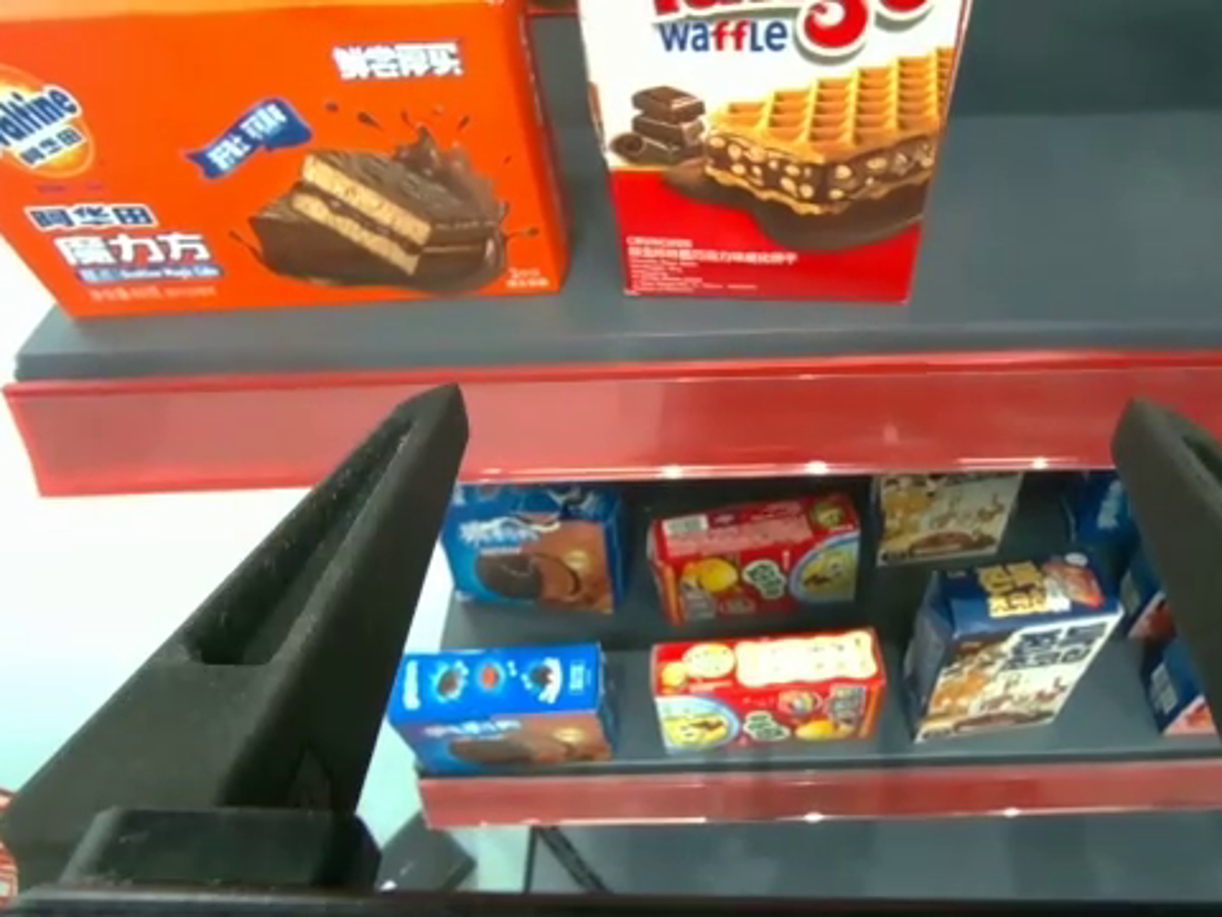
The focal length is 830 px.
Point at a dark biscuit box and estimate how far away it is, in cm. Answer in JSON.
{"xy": [495, 709], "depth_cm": 53.3}
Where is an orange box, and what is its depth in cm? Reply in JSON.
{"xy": [222, 154], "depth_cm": 24.7}
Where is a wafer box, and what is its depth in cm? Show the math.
Pixel: (770, 100)
Edge pixels: (604, 151), (938, 151)
Span in pixels = 938 − 604 = 334 px
True span ≈ 9.8 cm
Distance from the camera = focal length × true span ÷ span in pixels = 830 × 9.8 ÷ 334 = 24.4 cm
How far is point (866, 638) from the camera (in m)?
0.56
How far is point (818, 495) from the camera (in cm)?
62.9
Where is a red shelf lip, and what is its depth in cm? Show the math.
Pixel: (843, 416)
Edge pixels: (771, 360), (773, 472)
Span in pixels = √((773 − 771)² + (472 − 360)²) = 112 px
True span ≈ 4.0 cm
Distance from the camera = focal length × true span ÷ span in pixels = 830 × 4.0 ÷ 112 = 29.6 cm
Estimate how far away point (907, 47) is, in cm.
21.5
